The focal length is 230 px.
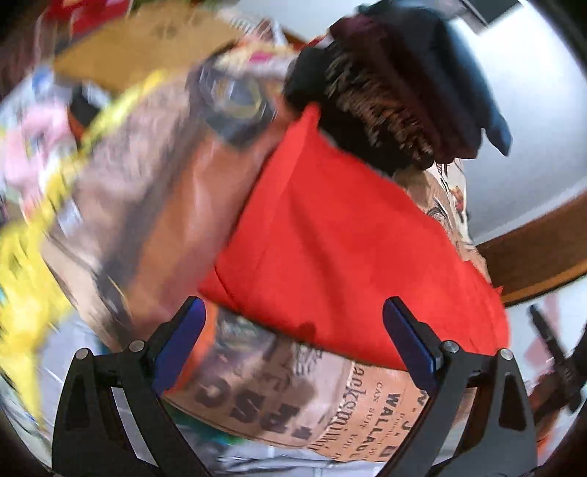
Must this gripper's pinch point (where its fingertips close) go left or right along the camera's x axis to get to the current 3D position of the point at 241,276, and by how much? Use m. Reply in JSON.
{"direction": "left", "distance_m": 0.039}

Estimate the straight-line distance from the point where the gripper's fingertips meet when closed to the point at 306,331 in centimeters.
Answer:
5.0

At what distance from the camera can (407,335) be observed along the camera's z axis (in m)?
0.08

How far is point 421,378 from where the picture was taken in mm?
63

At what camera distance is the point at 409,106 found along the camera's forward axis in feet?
0.68

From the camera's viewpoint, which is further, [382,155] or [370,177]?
[382,155]

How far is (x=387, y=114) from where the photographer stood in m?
0.25

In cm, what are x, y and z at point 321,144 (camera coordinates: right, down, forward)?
(3.2, -10.8, 24.5)

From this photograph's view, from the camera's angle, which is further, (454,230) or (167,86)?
(454,230)

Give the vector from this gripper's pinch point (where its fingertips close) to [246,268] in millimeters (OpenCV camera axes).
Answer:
(-35, -11, 36)

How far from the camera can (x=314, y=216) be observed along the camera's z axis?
0.19 meters

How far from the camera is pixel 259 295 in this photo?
0.16 metres

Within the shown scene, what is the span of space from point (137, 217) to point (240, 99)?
6.47 inches

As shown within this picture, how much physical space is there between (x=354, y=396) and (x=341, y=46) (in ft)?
1.39

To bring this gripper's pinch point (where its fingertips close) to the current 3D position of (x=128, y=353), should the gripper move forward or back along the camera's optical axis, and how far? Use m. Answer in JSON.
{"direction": "back", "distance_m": 0.073}

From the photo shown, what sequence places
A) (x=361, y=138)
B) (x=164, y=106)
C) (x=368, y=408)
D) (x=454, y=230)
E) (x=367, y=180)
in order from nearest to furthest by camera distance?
(x=368, y=408)
(x=164, y=106)
(x=367, y=180)
(x=361, y=138)
(x=454, y=230)

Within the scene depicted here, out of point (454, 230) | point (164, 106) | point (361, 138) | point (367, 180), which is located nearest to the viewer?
point (164, 106)

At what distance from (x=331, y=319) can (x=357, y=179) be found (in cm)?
15.8

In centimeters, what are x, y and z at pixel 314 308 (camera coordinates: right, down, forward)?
(1.7, 5.5, 16.7)

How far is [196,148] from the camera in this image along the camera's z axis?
19.0 centimetres

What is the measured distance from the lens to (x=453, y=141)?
0.24 meters

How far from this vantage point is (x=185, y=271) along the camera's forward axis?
0.17 m

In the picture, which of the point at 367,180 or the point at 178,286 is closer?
the point at 178,286

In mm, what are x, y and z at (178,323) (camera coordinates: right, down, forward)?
(-49, 37, 82)

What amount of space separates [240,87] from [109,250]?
22.1cm

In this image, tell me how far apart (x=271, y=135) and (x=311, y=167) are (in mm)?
68

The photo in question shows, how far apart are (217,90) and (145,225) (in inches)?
6.44
